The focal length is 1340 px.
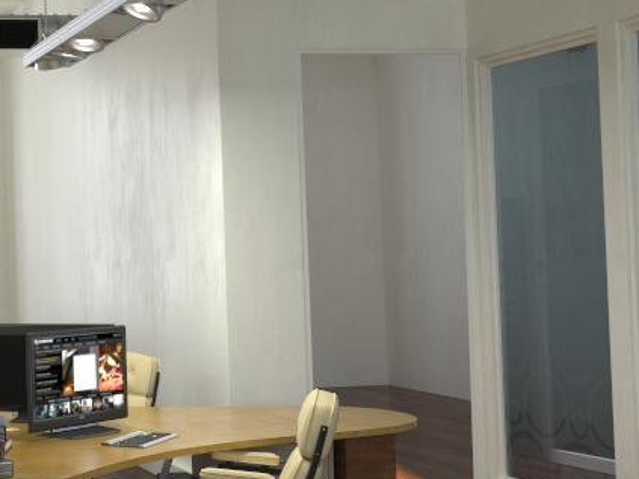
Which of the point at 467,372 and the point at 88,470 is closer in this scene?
the point at 88,470

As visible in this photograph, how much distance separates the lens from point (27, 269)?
14.3 meters

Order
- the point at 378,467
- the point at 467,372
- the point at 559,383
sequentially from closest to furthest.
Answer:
the point at 378,467
the point at 559,383
the point at 467,372

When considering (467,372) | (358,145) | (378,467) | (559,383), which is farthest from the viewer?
(358,145)

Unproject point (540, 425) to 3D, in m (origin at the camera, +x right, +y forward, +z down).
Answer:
(1.33, 9.25, 1.17)

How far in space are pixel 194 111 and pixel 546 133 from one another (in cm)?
225

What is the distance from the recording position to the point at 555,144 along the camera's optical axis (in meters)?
9.01

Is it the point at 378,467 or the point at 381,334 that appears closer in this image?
the point at 378,467

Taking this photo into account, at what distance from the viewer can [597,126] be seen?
340 inches

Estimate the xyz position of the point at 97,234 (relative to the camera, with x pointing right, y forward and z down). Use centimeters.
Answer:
(-190, 1174, -3)

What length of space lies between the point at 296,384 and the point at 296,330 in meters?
0.36

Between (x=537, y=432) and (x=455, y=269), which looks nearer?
(x=537, y=432)

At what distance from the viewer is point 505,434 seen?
9.61m

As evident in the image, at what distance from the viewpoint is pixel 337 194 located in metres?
17.0

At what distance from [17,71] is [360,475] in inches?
332

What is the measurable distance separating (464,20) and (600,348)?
246cm

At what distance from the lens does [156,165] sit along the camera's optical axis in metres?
10.2

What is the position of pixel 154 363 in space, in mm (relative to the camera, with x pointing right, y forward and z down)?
(-1063, 8922, 822)

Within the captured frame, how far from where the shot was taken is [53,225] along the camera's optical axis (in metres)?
13.2

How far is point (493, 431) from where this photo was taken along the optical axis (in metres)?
9.64

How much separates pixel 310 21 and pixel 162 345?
267cm

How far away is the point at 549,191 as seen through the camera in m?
9.08

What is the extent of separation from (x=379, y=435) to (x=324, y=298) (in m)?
9.32
